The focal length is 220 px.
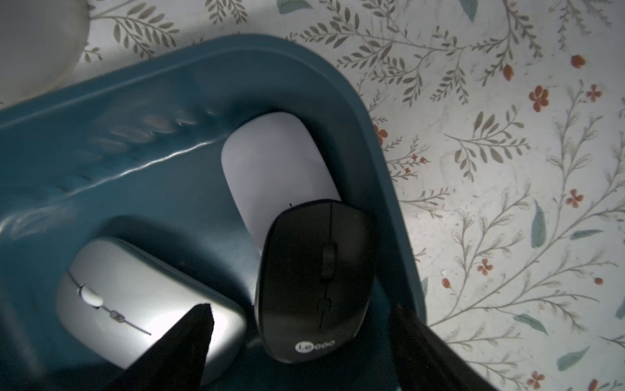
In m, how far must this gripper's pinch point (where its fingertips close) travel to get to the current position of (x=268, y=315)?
0.018

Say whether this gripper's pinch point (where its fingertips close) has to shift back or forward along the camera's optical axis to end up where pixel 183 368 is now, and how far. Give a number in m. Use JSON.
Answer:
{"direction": "back", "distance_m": 0.019}

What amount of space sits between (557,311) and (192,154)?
0.299 meters

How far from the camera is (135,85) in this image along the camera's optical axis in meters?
0.080

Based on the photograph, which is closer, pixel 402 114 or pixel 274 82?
pixel 274 82

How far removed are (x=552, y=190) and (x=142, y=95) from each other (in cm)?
27.1

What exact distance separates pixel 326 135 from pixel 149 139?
0.097m

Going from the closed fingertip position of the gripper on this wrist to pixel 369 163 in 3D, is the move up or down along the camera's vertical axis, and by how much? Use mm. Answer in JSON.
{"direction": "up", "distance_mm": 62}

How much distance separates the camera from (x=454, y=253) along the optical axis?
166mm

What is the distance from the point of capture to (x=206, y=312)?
0.298 ft

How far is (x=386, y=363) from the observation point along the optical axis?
0.105m

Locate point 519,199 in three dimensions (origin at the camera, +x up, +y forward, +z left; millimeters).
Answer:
(-5, 167, -165)

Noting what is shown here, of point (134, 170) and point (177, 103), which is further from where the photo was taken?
point (134, 170)

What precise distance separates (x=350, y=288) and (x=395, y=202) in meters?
0.043

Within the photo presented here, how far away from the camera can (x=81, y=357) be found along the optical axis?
14.4 centimetres

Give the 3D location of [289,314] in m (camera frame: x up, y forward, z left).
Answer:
(-0.053, 0.101, 0.007)

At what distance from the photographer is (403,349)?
3.34 inches

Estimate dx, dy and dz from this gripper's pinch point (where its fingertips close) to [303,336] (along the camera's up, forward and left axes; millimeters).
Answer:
(-14, 10, 1)

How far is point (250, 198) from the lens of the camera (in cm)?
12.7

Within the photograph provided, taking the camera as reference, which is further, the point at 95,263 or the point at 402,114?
the point at 402,114

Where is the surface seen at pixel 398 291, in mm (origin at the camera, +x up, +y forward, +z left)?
(-43, 102, -44)

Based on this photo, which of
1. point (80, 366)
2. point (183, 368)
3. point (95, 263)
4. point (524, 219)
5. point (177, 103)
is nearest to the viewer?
point (183, 368)

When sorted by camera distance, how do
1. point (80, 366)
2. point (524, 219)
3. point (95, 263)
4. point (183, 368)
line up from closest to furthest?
point (183, 368), point (95, 263), point (80, 366), point (524, 219)

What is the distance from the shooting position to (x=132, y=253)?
0.411 feet

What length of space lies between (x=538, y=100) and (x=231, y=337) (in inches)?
10.47

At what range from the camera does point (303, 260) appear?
9.5 cm

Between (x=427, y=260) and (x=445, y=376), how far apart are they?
0.117 m
